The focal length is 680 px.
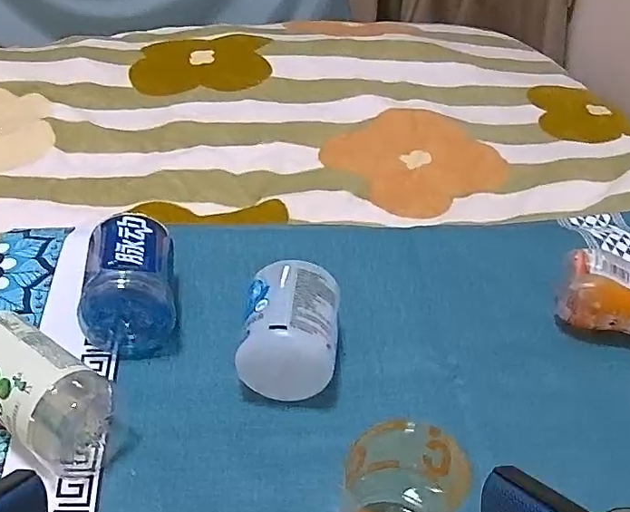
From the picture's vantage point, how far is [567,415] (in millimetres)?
423

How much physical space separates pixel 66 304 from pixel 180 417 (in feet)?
0.468

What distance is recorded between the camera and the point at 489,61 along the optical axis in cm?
132.1

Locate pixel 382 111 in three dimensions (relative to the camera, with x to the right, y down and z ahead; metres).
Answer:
(0.113, -0.241, 1.112)

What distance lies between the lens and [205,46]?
1.257m

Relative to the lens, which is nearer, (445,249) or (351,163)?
(445,249)

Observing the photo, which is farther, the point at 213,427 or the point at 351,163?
the point at 351,163

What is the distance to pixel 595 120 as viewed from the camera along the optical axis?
1.126 m

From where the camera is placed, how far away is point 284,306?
40.6 cm

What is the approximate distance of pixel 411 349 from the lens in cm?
46.5

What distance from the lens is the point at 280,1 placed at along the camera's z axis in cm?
165.6

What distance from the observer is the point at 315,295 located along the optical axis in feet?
1.384

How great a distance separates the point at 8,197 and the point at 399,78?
2.320 ft

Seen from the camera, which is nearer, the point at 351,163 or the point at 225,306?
the point at 225,306

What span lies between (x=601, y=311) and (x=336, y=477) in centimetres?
22.7

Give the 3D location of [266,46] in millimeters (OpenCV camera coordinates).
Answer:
(-89, -405, 1261)

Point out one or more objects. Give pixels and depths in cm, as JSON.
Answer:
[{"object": "teal cloth", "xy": [503, 344], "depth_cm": 47.2}, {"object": "orange packet", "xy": [612, 294], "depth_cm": 45.1}]

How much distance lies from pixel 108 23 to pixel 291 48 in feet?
2.010
